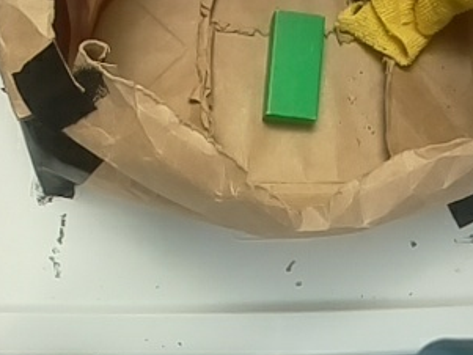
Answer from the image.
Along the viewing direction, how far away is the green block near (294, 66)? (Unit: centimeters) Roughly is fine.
about 28 cm
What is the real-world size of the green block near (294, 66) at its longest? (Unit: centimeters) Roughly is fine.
about 6 cm
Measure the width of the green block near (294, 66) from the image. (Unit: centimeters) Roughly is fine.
about 3 cm
